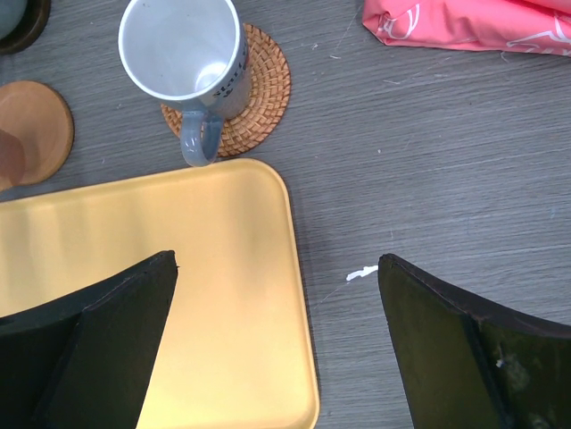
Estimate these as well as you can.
sideways move to the coaster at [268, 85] (centimetres; use signs: + is left): 0.8
sideways move to the mug (centimetres; count left as positive): 6.7
jaw tips to the mug forward along the gripper's axis (centimetres): 16.3
